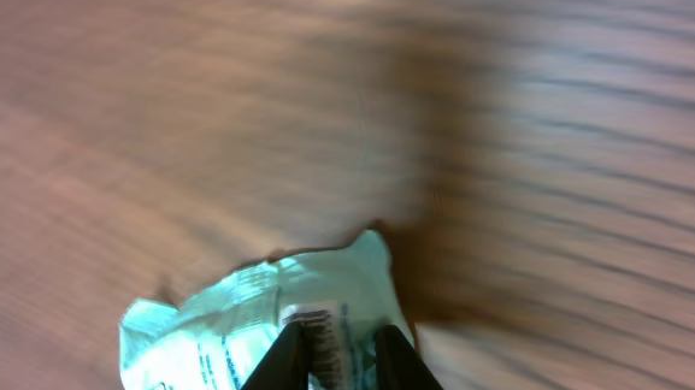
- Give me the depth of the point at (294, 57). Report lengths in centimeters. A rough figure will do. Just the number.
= 10
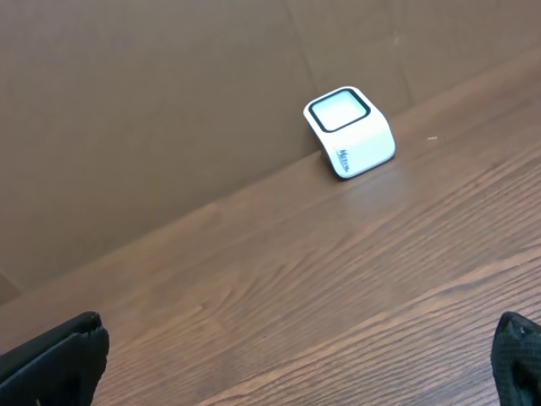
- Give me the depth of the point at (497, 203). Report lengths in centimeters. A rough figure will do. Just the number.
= 34
